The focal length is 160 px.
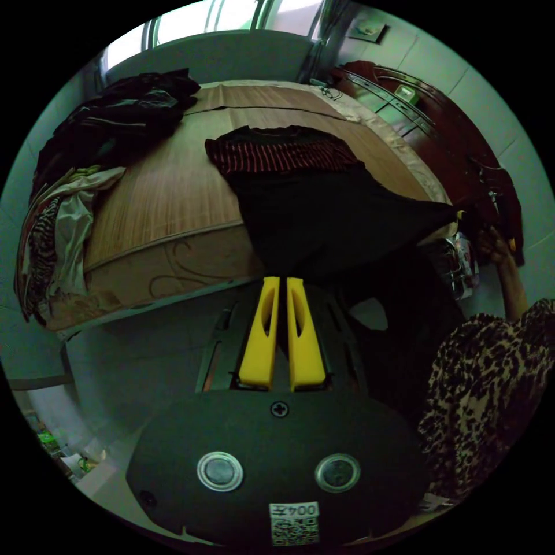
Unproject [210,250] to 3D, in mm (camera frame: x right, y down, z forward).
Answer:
(-161, -75, 356)

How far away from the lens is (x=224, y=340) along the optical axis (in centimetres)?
7.5

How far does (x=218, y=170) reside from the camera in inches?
15.68

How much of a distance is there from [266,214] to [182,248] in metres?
0.21

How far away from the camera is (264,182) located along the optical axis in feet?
1.31

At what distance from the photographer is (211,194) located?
37.1cm

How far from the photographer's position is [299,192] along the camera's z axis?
0.40 m

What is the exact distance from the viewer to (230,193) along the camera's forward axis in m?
0.38

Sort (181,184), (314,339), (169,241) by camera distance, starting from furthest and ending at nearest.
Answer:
(181,184)
(169,241)
(314,339)

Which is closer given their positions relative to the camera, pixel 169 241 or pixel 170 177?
pixel 169 241

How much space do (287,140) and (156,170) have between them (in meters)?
0.48

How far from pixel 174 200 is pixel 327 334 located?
474mm

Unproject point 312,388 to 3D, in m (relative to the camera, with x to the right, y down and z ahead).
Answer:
(0.014, 0.046, 0.061)

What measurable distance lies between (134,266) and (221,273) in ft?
0.75

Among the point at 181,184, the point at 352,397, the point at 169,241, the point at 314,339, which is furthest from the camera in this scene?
the point at 181,184

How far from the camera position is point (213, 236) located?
344 mm

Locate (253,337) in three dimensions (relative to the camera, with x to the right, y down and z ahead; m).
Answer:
(-0.013, 0.027, 0.077)

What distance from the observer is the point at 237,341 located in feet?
0.24

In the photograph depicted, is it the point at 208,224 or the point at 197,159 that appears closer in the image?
the point at 208,224

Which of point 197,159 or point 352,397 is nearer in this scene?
point 352,397

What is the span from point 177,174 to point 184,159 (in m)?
0.08

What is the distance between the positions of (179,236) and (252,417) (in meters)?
0.39

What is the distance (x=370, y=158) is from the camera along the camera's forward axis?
1.969 feet
